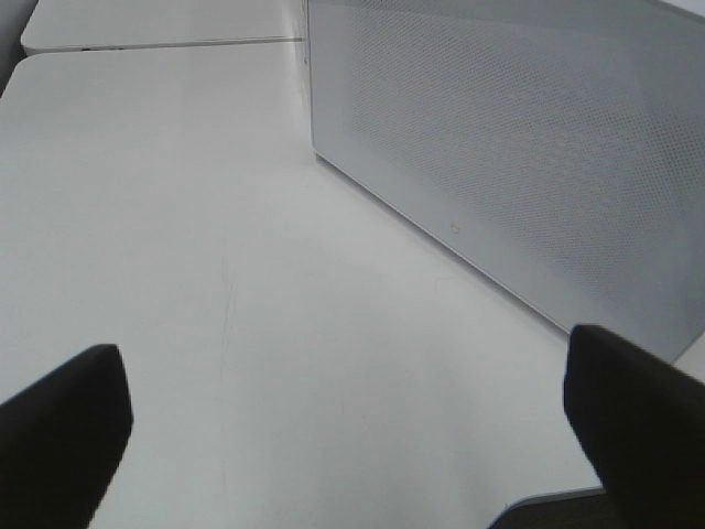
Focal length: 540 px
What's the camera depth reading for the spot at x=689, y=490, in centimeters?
8.3 centimeters.

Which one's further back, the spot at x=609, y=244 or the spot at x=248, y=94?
The spot at x=248, y=94.

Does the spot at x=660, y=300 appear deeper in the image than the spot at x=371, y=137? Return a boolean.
False

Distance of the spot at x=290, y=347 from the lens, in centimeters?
41.1 centimeters.

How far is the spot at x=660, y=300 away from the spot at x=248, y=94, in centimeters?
48.1 centimeters.

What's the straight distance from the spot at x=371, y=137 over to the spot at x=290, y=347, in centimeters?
19.1 centimeters.

